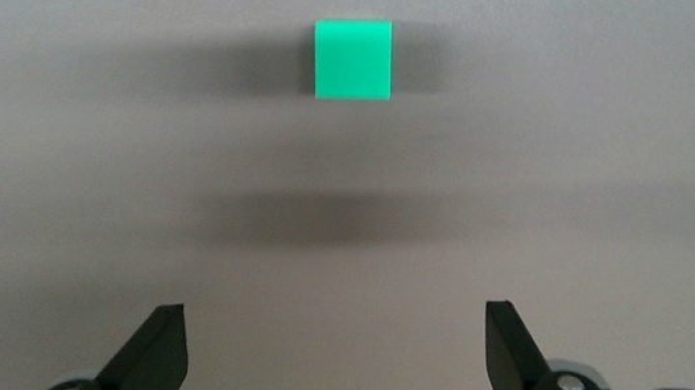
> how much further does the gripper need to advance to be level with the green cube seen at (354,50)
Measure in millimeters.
88 mm forward.
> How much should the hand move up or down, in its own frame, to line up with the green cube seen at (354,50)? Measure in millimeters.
86 mm up.
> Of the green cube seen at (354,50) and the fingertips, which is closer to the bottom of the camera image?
The fingertips.
